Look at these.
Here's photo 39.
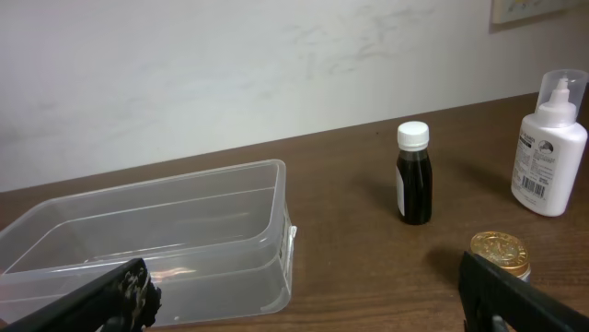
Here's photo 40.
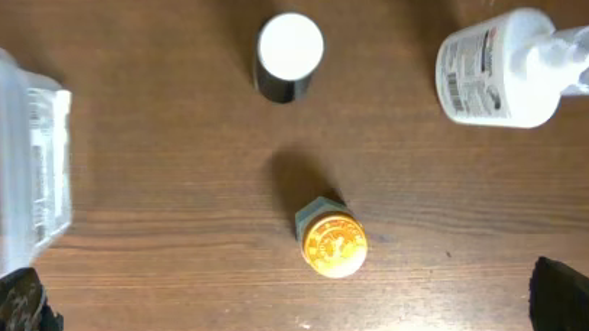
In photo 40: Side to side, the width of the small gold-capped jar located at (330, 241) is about 5.3 centimetres.
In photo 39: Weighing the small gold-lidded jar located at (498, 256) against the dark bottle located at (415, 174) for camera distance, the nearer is the small gold-lidded jar.
